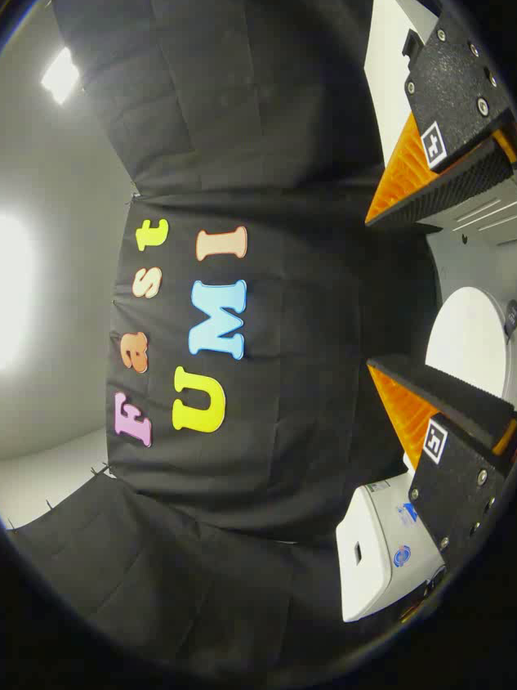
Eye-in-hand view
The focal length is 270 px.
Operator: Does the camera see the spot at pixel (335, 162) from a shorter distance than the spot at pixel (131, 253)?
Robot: yep
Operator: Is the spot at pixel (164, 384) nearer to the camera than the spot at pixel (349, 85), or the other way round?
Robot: spot at pixel (349, 85)
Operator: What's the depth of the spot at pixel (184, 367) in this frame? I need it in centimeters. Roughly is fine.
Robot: 129
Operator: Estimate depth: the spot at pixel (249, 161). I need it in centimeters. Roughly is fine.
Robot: 98
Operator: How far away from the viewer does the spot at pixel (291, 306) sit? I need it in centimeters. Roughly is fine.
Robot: 114
